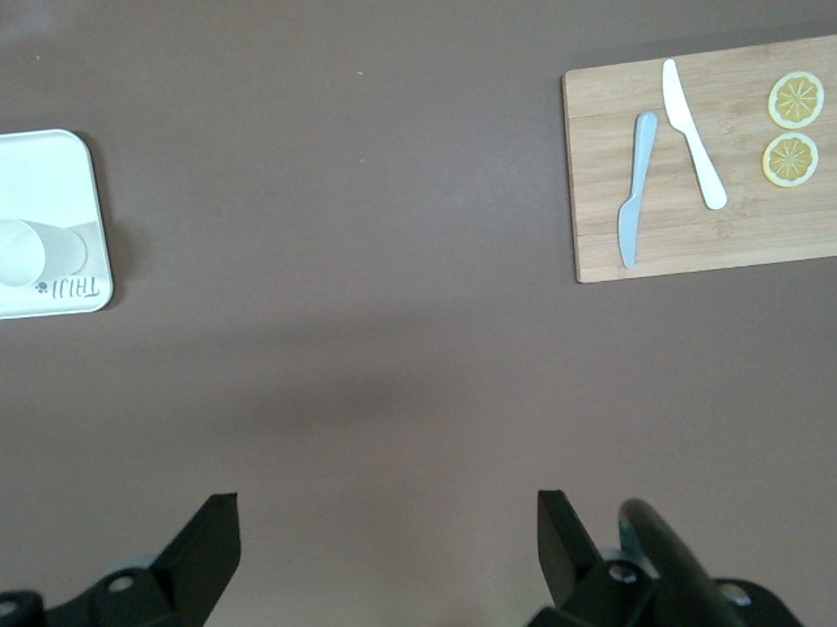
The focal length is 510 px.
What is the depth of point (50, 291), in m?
0.629
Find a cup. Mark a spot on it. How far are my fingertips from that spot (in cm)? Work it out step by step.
Where the fingertips would meet: at (388, 499), depth ≈ 16.4 cm
Cup: at (39, 251), depth ≈ 55.2 cm
Forward = object depth − fingertip depth = 55.2 − 16.4 = 38.8 cm
Right of the fingertips ≈ -40.9 cm
Down from the fingertips ≈ -13.0 cm
Distance = √(forward² + right² + down²) = √(38.8² + (-40.9)² + (-13.0)²) = 57.9 cm
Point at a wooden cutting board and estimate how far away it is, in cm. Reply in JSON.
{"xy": [768, 222], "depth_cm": 57.8}
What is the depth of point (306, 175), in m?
0.603
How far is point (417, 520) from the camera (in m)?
0.664
